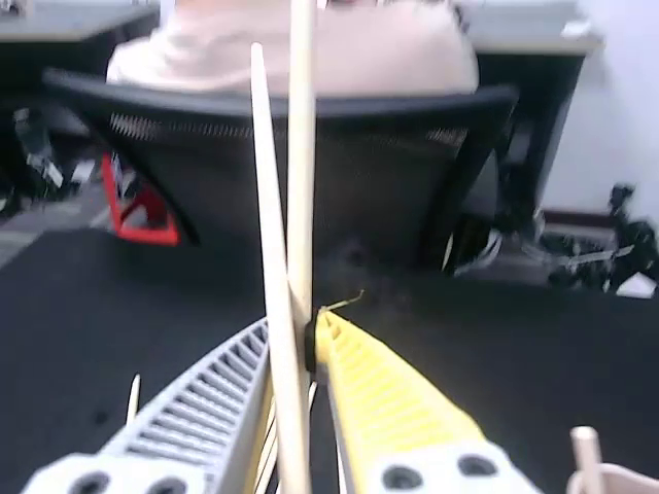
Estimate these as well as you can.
the pale wall near (608, 114) distance from lens - 166 centimetres
the spot at (218, 320) ↔ the spot at (368, 420) distance - 36 centimetres
the spot at (382, 402)-the spot at (19, 183) closer to camera - the spot at (382, 402)
the spot at (218, 320) distance to camera - 43 centimetres
closest to lens, the spot at (180, 190) or the spot at (581, 268) - the spot at (180, 190)
the spot at (654, 271) range from camera - 155 centimetres
